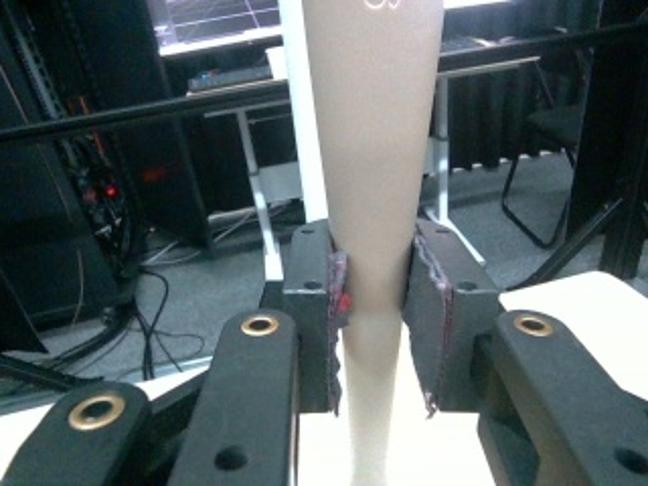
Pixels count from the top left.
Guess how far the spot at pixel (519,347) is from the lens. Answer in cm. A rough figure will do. 7 cm or so.
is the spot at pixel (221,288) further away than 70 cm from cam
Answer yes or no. Yes.
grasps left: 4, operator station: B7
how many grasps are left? 4 grasps
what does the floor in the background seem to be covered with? Grey carpet, by the look of it
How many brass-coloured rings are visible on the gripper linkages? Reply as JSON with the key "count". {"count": 3}
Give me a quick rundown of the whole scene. A black two-jaw gripper is positioned around a tall beige tapered object over a bright white surface. Behind it there's a dim room with a desk with white legs, screens, a black chair and a tangle of dark cables on the left.
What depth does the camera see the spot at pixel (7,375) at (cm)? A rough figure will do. Maybe 113 cm.
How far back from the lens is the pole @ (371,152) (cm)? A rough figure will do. Looks like 8 cm.
